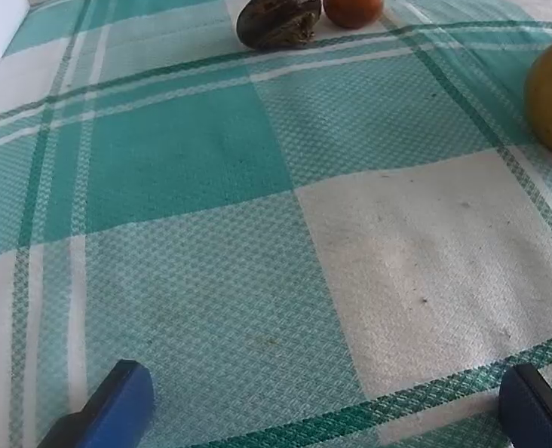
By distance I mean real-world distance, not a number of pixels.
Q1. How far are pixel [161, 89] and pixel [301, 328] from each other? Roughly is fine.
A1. Somewhere around 133 millimetres.

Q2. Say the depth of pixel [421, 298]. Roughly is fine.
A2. 124 millimetres from the camera.

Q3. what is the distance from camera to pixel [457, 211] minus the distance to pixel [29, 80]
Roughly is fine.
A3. Looks like -82 millimetres.

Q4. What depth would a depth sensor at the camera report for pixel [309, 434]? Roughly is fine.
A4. Close to 103 millimetres.

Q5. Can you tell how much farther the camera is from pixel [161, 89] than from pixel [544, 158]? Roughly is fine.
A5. Just about 46 millimetres.

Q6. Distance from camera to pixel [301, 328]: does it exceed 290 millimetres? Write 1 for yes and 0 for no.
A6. 0

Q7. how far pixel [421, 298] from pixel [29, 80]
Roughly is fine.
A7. The distance is about 230 millimetres.

